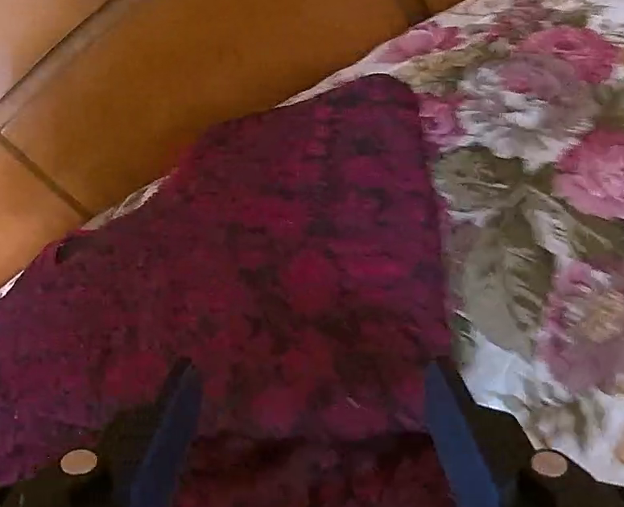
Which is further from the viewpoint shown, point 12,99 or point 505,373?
point 12,99

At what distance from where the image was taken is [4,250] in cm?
51.3

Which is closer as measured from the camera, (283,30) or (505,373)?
(505,373)

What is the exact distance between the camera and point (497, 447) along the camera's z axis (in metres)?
0.08

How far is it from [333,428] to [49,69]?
0.37 m

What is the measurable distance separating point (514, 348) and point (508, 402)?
23mm

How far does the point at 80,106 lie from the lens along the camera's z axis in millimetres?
395

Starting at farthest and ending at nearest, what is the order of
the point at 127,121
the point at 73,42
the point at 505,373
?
the point at 127,121, the point at 73,42, the point at 505,373

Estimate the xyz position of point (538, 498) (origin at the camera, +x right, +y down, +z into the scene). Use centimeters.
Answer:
(3.7, 4.0, 6.7)

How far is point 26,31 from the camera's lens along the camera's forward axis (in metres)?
0.33

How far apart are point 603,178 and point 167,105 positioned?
1.146 feet

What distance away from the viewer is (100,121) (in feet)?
1.34

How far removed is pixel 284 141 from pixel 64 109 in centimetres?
24.9

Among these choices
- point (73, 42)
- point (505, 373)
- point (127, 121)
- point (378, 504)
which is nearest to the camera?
point (378, 504)

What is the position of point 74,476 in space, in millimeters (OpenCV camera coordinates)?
(-39, 37, 69)

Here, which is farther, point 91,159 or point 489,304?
point 91,159

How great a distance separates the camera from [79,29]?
34.2cm

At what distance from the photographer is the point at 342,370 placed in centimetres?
18.4

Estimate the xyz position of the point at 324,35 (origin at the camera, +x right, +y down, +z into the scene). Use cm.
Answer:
(1.0, -17.9, 37.7)

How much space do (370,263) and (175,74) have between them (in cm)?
27.6

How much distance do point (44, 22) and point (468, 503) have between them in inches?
16.66

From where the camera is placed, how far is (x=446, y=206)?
0.23 meters

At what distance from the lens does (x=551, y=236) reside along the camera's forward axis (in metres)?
0.20
